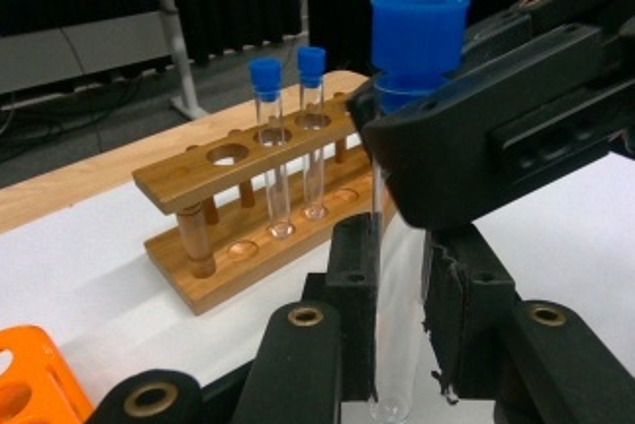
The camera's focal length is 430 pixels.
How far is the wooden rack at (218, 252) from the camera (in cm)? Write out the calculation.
Actual size: about 8.8 cm
Edges: (229, 137), (283, 263)
Size in pixels = sqrt((283 - 229)^2 + (263 - 137)^2) = 137 px
Depth = focal length * actual size / size in pixels = 430 * 8.8 / 137 = 27.6 cm
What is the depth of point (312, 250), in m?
0.300
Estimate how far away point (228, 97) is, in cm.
192.0
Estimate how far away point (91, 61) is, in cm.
144.7
